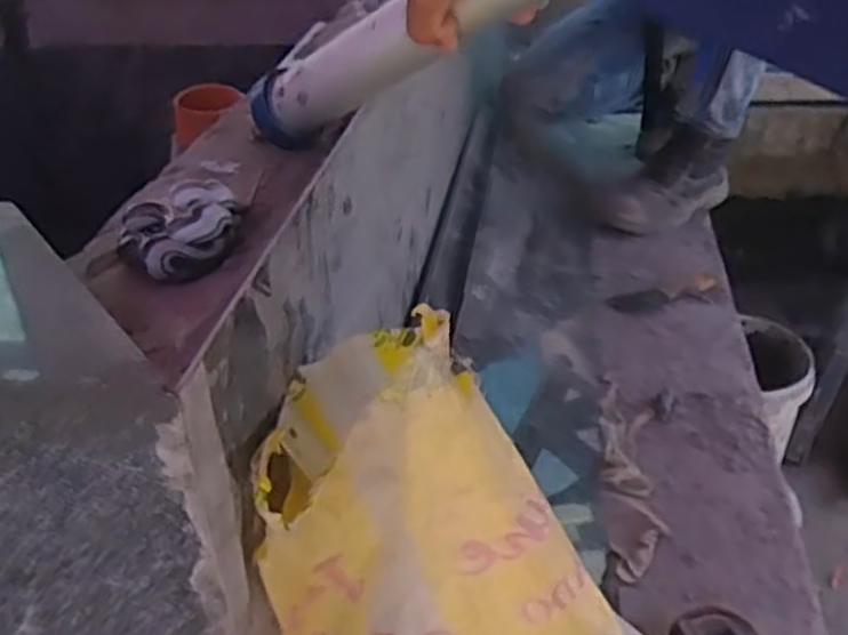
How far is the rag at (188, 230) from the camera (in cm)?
56.8
